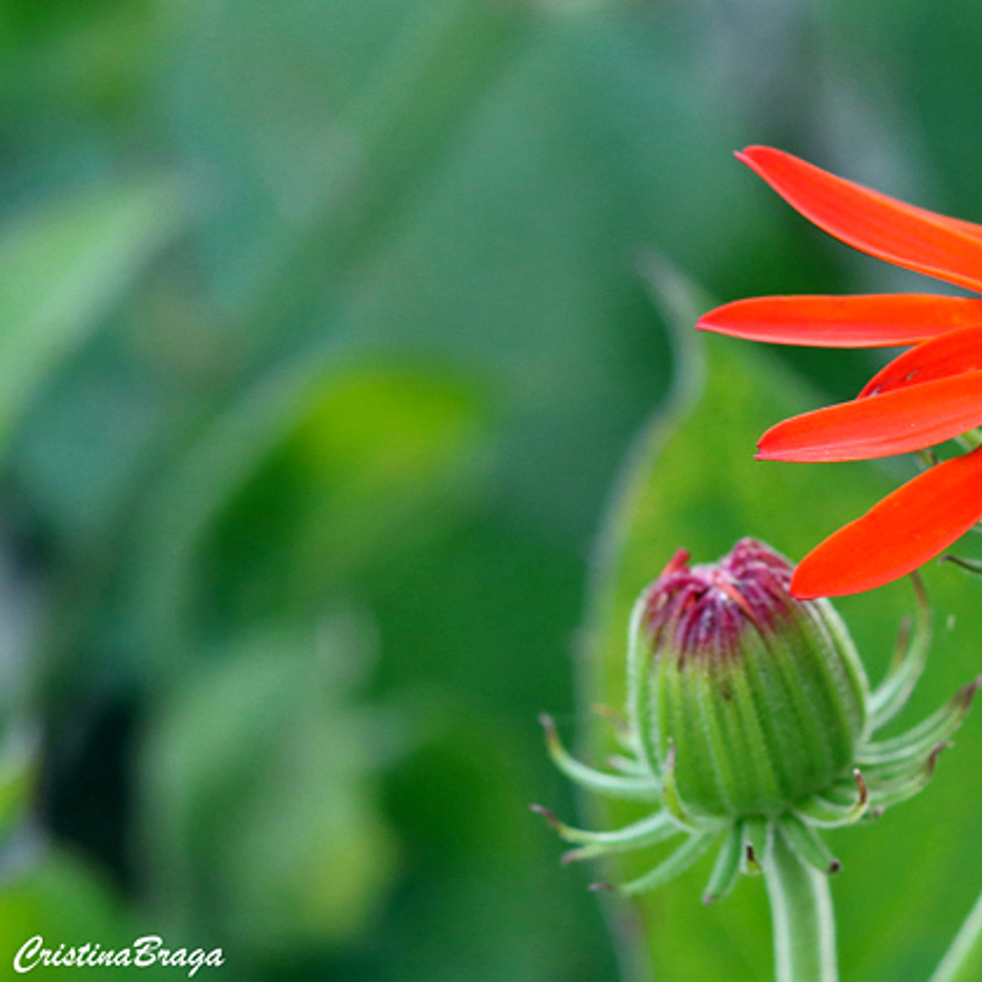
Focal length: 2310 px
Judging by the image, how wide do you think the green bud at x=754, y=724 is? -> The green bud at x=754, y=724 measures 22 millimeters across.
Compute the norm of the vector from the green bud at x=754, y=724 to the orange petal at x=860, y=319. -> The actual distance between the green bud at x=754, y=724 and the orange petal at x=860, y=319 is close to 21 millimeters.
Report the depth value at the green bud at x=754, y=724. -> The z-distance from the camera to the green bud at x=754, y=724 is 119 millimeters.
